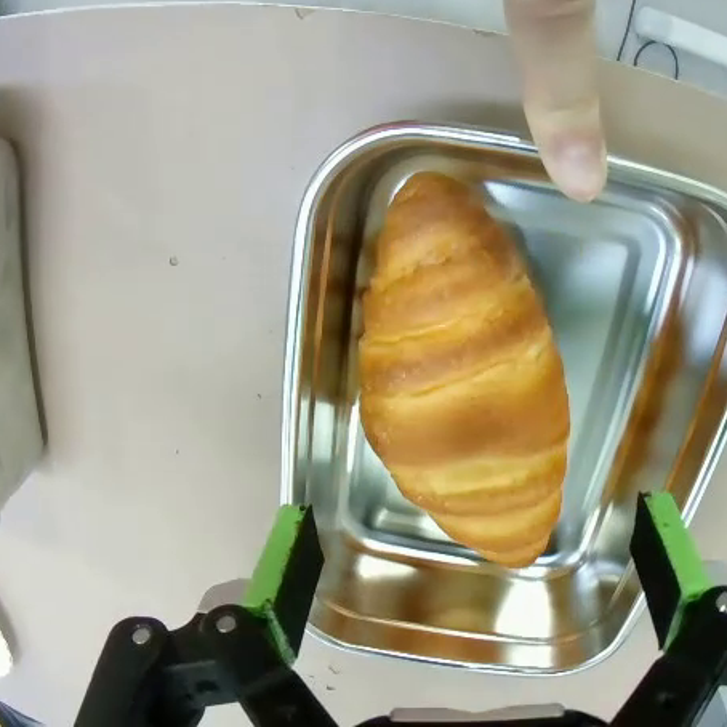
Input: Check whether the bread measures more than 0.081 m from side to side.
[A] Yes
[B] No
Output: B
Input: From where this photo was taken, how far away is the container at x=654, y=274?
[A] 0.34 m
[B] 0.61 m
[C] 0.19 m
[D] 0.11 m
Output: C
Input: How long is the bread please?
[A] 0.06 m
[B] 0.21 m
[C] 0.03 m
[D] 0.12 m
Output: D
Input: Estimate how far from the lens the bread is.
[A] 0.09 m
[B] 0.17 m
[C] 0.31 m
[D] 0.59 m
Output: B
